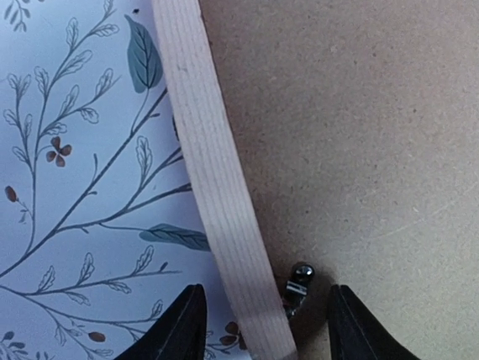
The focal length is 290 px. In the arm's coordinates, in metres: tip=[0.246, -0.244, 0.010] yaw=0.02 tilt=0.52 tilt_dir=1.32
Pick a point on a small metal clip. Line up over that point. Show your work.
Small metal clip: pixel (298, 280)
Spot straight below the gripper: (267, 299)
Error right in the picture ≈ 0.012 m
Error up in the picture ≈ 0.005 m
Picture right, in the arm's axes = (cos(yaw), sin(yaw)) = (cos(0.02), sin(0.02)) = (1.000, 0.020)
Picture up, in the arm's axes = (-sin(yaw), cos(yaw)) = (-0.020, 1.000)
Move = error right × picture right + error up × picture up = 0.012 × (1.000, 0.020) + 0.005 × (-0.020, 1.000) = (0.012, 0.005) m
Goal = tip + move = (0.246, -0.244) + (0.012, 0.005) = (0.258, -0.239) m
Distance to move = √(0.012² + 0.005²) = 0.013 m
Already lined up (within 0.02 m)? 0.013 < 0.02, so yes
